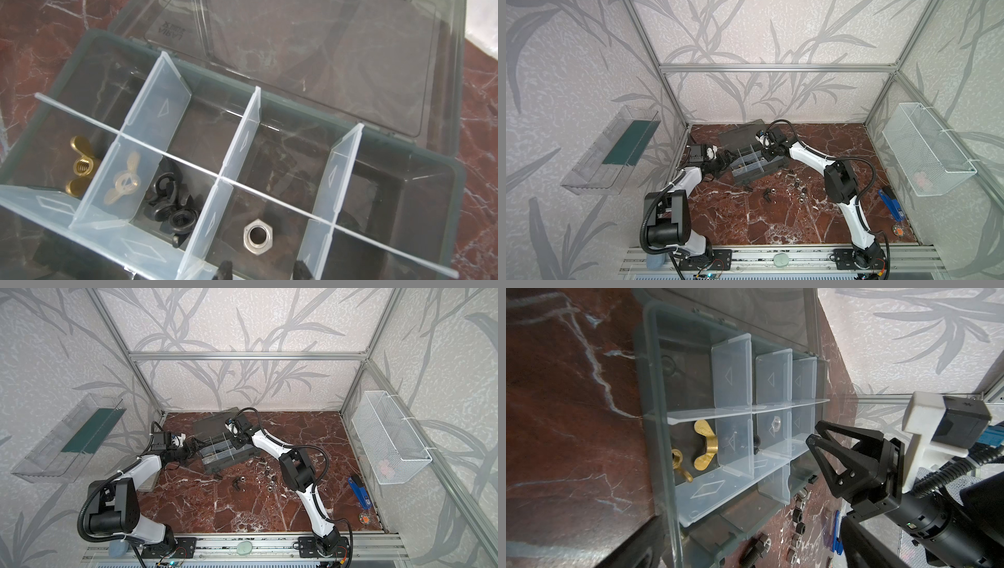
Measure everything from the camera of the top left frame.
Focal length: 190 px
How far is the silver nut near (257, 234) from my fingertips? Roughly is fine. -> 7 centimetres.
